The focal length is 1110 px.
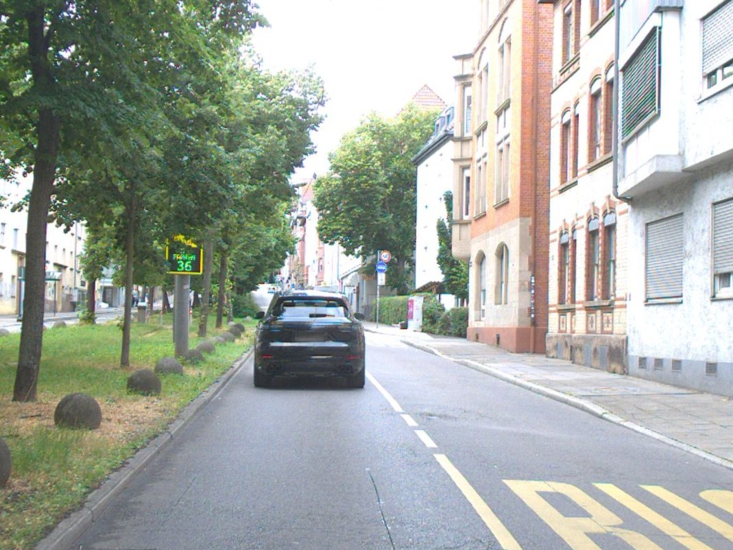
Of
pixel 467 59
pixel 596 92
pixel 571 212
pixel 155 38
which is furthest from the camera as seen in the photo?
pixel 467 59

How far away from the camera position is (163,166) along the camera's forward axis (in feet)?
68.3

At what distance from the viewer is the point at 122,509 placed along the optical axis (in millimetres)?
8073

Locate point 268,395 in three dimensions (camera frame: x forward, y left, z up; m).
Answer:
(17.72, 1.57, -1.84)

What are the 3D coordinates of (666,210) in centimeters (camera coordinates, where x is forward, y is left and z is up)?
(2110, -570, 116)

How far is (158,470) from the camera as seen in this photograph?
32.7 ft

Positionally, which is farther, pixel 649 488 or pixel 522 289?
pixel 522 289

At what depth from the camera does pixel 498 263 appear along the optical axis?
3900 cm

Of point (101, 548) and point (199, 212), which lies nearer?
point (101, 548)

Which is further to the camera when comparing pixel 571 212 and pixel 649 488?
pixel 571 212

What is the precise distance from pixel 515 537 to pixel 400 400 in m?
10.1

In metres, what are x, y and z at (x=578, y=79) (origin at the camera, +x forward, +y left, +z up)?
(29.35, -5.60, 4.90)

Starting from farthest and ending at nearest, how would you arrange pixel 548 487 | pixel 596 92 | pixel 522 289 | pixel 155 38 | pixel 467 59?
1. pixel 467 59
2. pixel 522 289
3. pixel 596 92
4. pixel 155 38
5. pixel 548 487

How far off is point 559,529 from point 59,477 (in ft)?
12.5

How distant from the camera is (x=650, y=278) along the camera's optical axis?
22.2m

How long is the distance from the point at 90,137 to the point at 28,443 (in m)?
5.64

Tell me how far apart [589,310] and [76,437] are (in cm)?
1868

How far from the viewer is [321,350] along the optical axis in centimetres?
1836

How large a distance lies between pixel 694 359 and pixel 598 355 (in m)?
6.13

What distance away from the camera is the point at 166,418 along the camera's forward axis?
1281 centimetres

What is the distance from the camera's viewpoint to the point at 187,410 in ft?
46.2

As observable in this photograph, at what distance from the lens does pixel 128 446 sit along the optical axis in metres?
10.7

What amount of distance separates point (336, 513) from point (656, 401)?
1023 centimetres
